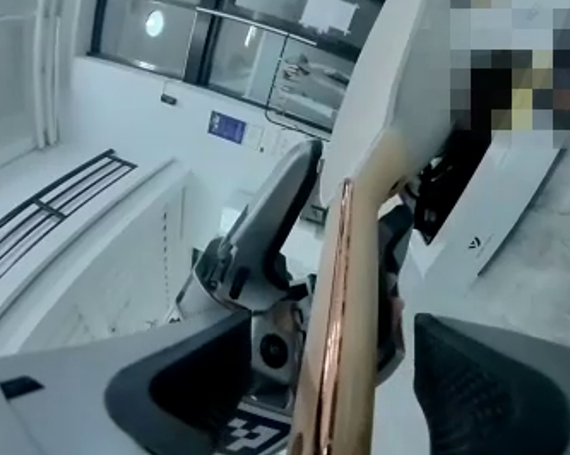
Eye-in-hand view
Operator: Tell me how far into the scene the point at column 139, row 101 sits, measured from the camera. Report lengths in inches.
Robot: Depth: 109.8 inches.
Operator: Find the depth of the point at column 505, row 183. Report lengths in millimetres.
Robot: The point at column 505, row 183 sits about 161 millimetres away.
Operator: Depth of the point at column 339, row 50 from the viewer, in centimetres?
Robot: Somewhere near 229.7 centimetres.
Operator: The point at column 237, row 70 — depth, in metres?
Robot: Looks like 2.643 metres.
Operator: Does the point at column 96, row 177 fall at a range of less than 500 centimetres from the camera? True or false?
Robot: true
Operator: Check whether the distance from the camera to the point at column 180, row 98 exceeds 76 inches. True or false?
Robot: true
